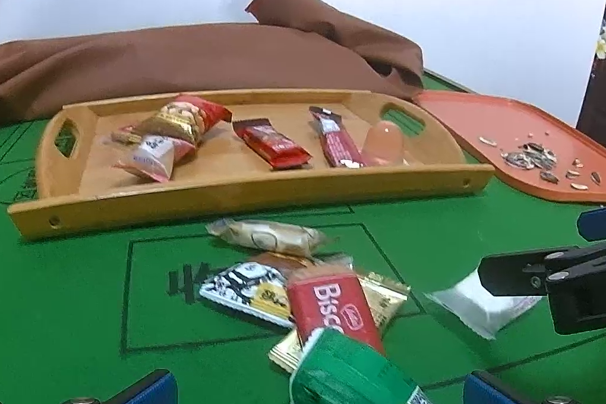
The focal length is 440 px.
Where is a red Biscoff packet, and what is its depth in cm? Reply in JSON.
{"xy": [333, 311], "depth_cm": 20.1}
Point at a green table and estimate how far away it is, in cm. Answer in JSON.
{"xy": [0, 308], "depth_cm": 19.7}
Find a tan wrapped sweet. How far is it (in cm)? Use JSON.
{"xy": [267, 236], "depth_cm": 24.9}
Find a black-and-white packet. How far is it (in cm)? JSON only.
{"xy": [246, 290], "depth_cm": 21.4}
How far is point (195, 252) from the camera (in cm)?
25.9
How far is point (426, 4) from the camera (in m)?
1.01
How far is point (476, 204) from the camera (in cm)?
36.0
